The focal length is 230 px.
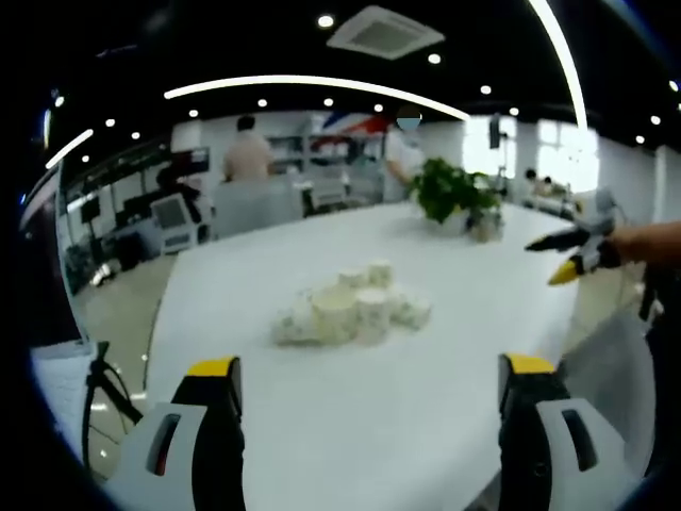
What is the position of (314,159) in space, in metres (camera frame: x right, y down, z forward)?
(-1.184, -2.436, 4.909)

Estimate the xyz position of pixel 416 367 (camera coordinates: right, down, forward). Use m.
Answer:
(0.083, 0.167, 0.325)

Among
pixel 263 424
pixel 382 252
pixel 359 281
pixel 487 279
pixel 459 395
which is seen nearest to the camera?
pixel 263 424

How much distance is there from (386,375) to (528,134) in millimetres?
6008

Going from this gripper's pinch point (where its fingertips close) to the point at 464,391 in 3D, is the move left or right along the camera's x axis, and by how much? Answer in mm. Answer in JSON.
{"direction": "right", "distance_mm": 150}

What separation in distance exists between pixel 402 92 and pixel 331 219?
414.2 cm

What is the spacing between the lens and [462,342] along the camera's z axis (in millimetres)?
366

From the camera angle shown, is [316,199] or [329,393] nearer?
[329,393]

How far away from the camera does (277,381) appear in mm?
297

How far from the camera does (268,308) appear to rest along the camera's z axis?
18.62 inches

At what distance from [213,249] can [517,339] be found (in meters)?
1.089

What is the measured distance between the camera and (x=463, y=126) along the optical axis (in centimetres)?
479.3

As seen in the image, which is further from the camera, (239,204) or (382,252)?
(239,204)

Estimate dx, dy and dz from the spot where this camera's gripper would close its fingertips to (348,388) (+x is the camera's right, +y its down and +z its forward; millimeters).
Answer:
(-21, 133, 170)

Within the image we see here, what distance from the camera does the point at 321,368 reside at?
327 mm

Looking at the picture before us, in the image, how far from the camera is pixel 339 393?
0.939 ft

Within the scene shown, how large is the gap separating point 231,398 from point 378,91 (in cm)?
475.2

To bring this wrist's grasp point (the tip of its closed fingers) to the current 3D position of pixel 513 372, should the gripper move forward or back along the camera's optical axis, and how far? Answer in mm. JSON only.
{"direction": "back", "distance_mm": 48}

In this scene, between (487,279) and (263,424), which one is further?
(487,279)

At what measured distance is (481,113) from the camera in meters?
4.323

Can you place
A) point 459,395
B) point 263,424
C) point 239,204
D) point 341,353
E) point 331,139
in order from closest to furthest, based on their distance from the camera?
point 263,424 → point 459,395 → point 341,353 → point 239,204 → point 331,139

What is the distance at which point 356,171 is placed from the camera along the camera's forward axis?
335.8 centimetres

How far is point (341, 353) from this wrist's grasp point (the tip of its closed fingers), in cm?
25.8

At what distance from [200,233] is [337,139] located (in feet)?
14.558

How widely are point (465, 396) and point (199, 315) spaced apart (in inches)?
22.49

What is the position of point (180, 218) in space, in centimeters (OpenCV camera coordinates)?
(-162.7, -38.2, 148.9)

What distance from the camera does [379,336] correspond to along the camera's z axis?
1.236 ft
